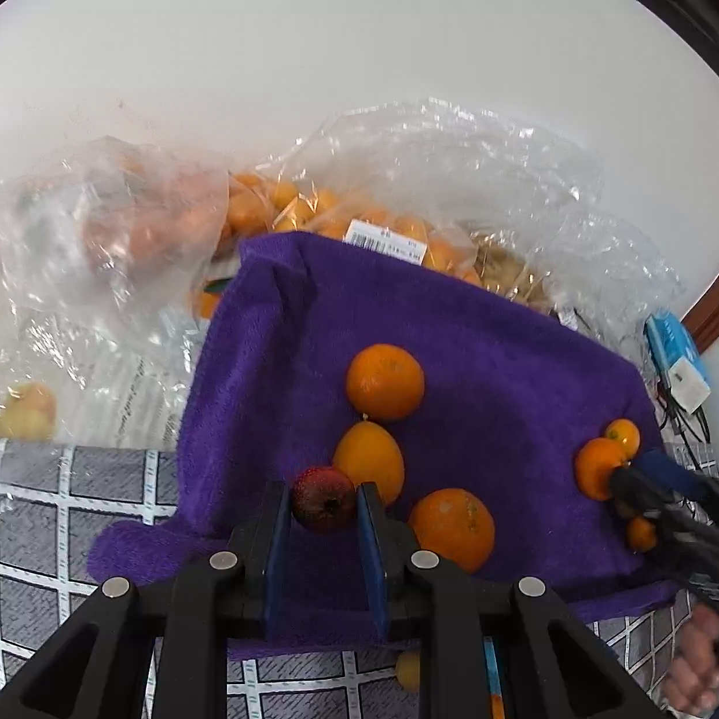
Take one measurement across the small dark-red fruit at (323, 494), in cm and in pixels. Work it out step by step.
Real size ≈ 2.2 cm
Opposite edges: (323, 466), (323, 532)
Size in pixels = 532 − 466 = 66 px
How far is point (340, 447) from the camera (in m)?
0.15
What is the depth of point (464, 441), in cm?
18.9
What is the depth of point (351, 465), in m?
0.14
